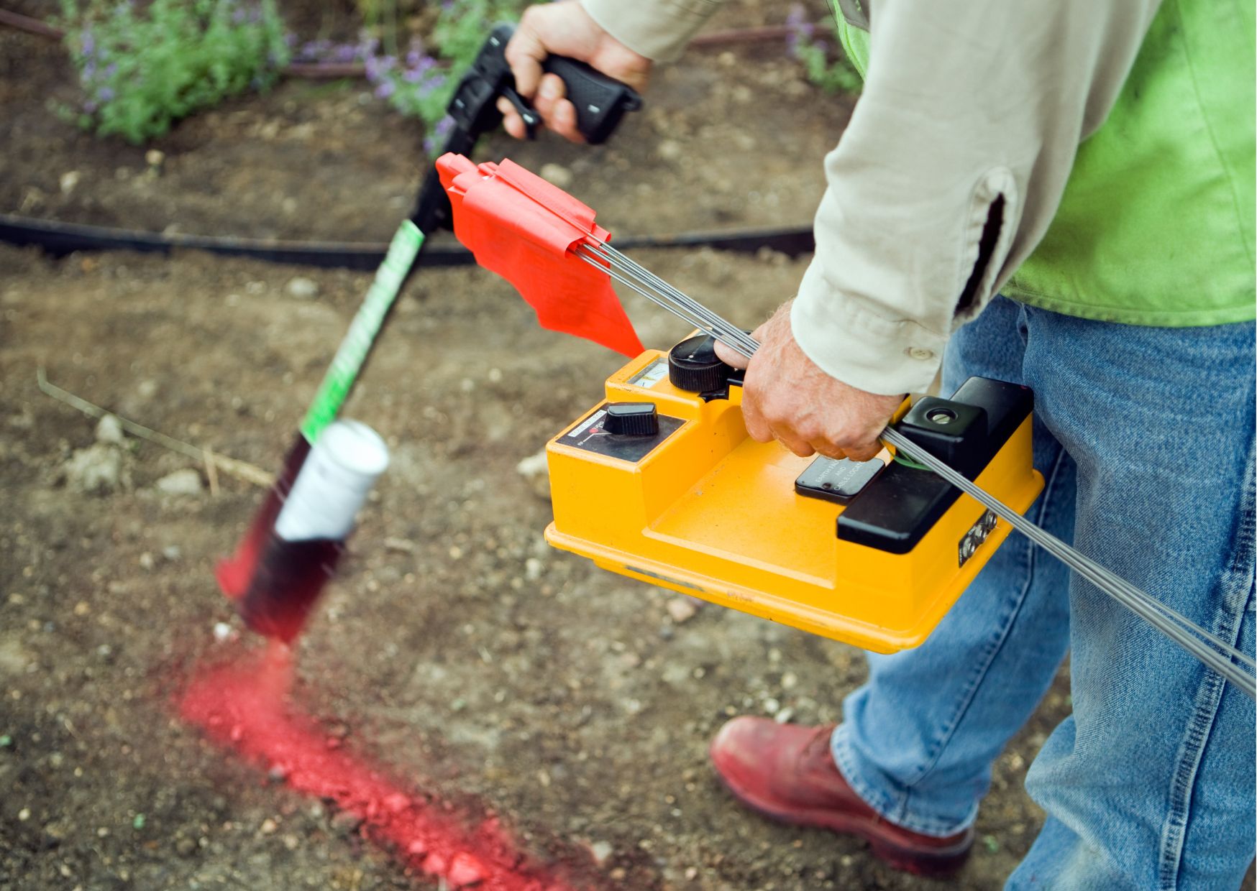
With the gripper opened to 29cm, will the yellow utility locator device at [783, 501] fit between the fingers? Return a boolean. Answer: True
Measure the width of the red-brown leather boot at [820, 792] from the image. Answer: ~10cm
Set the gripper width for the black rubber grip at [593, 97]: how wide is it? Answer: ~4cm
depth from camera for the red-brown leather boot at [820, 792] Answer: ~163cm
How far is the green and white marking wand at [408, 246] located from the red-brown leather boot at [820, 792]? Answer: ~63cm
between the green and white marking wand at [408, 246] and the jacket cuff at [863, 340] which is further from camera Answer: The green and white marking wand
